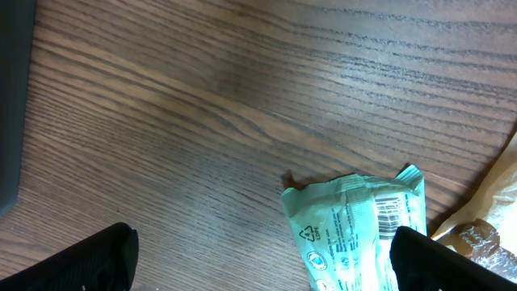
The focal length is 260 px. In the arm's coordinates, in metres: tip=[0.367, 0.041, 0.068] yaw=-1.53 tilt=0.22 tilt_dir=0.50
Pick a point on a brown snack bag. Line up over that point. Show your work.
Brown snack bag: pixel (477, 231)
Where the gripper would land: (269, 169)
Offset right in the image ≈ 0.117 m
Offset up in the image ≈ -0.024 m
Image right, in the arm's axes = (cos(yaw), sin(yaw)) = (cos(-1.53), sin(-1.53)) = (0.041, -0.999)
Image up, in the arm's axes = (-sin(yaw), cos(yaw)) = (0.999, 0.041)
Move = offset right * image right + offset up * image up = 0.117 * (0.041, -0.999) + (-0.024) * (0.999, 0.041) = (-0.019, -0.118) m
New position = tip + move = (0.367, 0.041) + (-0.019, -0.118) = (0.348, -0.077) m
Distance to move = sqrt((-0.019)^2 + (-0.118)^2) = 0.120 m
Lined up before the move (within 0.02 m)? 0.120 >= 0.02, so no
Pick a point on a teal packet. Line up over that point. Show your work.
Teal packet: pixel (347, 212)
Where the gripper would land: (269, 169)
Offset right in the image ≈ 0.046 m
Offset up in the image ≈ -0.016 m
Image right, in the arm's axes = (cos(yaw), sin(yaw)) = (cos(-1.53), sin(-1.53)) = (0.041, -0.999)
Image up, in the arm's axes = (-sin(yaw), cos(yaw)) = (0.999, 0.041)
Move = offset right * image right + offset up * image up = 0.046 * (0.041, -0.999) + (-0.016) * (0.999, 0.041) = (-0.014, -0.047) m
New position = tip + move = (0.367, 0.041) + (-0.014, -0.047) = (0.353, -0.006) m
Distance to move = sqrt((-0.014)^2 + (-0.047)^2) = 0.049 m
Lined up before the move (within 0.02 m)? 0.049 >= 0.02, so no
